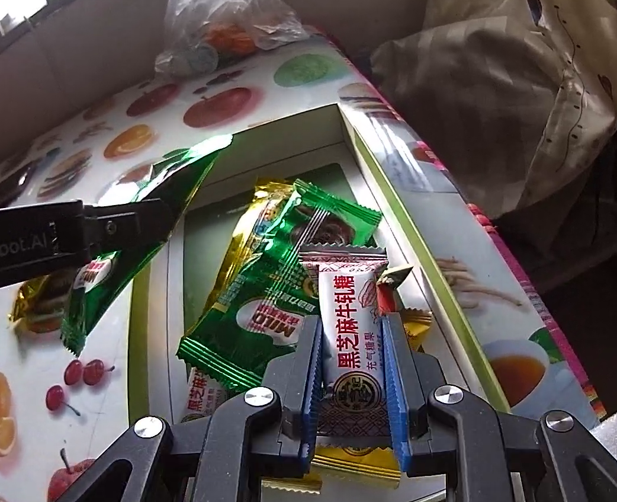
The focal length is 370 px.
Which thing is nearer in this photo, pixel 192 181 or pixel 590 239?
pixel 192 181

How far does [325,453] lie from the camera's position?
0.125m

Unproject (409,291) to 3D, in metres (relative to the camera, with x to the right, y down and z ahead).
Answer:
(0.051, 0.021, 0.179)

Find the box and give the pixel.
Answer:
(409,213)

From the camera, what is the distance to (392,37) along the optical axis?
1.930ft

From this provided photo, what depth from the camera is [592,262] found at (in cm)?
50.8

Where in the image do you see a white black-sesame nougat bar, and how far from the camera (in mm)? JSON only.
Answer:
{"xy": [350, 332], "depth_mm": 113}

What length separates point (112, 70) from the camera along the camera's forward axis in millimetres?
530

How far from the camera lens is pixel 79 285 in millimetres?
138

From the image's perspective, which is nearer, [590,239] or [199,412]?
[199,412]

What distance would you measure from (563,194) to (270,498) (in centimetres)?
57.1

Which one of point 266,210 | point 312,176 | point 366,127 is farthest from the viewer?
point 366,127

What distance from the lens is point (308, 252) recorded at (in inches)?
5.48

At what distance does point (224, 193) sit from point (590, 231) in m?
0.580

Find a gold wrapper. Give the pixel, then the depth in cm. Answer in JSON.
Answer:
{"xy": [255, 225], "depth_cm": 19.6}

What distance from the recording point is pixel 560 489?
0.043 meters

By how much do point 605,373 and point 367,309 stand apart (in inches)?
27.65

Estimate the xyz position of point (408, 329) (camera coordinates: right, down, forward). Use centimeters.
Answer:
(4.4, 3.5, 15.4)

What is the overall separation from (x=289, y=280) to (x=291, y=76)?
29.9 centimetres

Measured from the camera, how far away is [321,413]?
101mm
